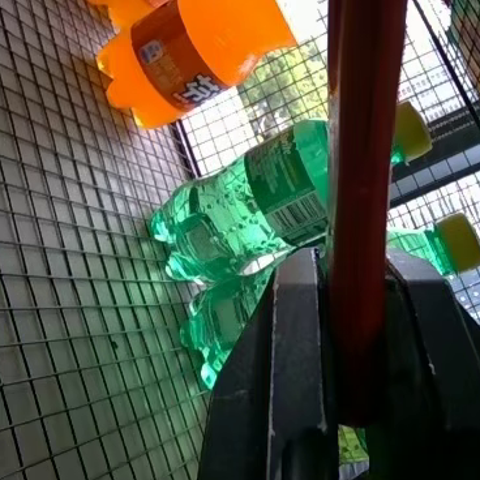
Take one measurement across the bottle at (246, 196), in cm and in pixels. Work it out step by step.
Real span ≈ 5.4 cm
Edges: (230, 165), (277, 252)
Span in pixels = √((277 - 230)² + (252 - 165)²) = 99 px
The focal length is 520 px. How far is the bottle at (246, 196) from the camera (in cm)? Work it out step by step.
Distance from the camera = focal length × real span / span in pixels = 520 × 5.4 / 99 = 28.4 cm
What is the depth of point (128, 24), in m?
0.362
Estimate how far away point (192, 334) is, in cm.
27.3
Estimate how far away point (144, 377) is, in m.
0.230
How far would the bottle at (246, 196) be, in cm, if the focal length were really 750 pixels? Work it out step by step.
Distance from the camera = focal length × real span / span in pixels = 750 × 5.4 / 99 = 40.9 cm
